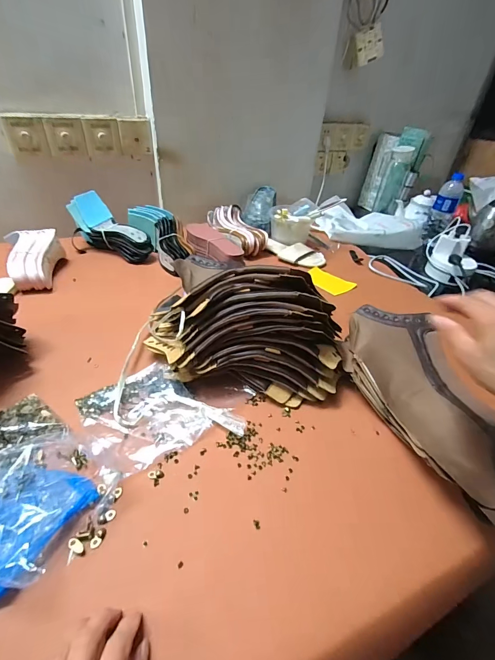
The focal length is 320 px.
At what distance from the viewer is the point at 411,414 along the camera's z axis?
44.5 cm

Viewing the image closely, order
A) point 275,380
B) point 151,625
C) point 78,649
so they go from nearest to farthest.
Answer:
1. point 78,649
2. point 151,625
3. point 275,380

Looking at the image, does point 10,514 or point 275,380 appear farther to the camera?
point 275,380

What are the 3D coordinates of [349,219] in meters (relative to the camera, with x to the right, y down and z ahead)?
(0.337, -0.366, 1.052)

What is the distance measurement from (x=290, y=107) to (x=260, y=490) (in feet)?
3.79

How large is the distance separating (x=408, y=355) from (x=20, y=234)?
84.3 centimetres

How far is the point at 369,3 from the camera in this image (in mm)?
901

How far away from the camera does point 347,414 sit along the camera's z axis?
1.557 ft

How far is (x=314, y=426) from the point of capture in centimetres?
45.9

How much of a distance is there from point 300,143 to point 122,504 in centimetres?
118.7

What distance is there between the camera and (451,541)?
362mm

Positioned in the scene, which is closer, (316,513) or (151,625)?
(151,625)

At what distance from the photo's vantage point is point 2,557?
11.76 inches

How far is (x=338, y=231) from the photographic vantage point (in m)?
0.98

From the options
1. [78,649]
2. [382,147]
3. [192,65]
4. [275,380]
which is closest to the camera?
[78,649]

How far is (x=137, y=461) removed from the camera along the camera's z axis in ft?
1.29

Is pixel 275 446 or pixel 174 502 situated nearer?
pixel 174 502

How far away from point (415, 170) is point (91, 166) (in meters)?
1.10

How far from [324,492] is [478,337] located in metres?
0.25

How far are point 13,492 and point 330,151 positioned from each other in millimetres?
1245

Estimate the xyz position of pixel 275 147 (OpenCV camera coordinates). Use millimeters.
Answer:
(102, -651, 1141)

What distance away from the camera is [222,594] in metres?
0.31

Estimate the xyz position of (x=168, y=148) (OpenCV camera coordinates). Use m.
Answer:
(-0.236, -0.542, 0.955)
